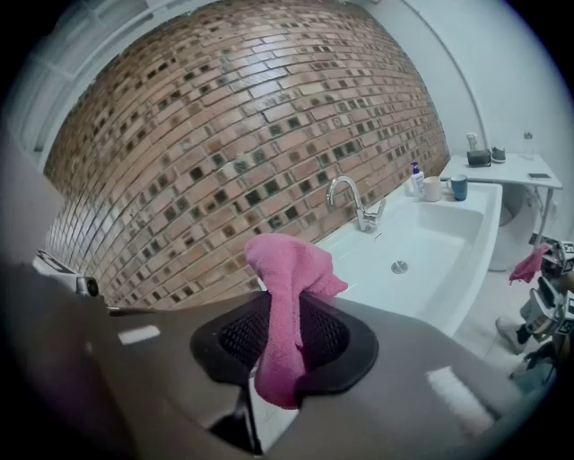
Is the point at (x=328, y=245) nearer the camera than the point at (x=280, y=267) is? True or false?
False.
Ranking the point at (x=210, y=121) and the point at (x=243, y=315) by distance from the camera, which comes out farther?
The point at (x=210, y=121) sits farther back.
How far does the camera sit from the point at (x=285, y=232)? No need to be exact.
About 51 cm from the camera.
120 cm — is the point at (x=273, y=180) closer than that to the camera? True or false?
True.
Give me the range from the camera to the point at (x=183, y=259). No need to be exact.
Looks like 46 cm.
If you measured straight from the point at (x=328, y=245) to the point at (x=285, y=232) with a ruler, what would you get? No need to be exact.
Somewhere around 18 cm.
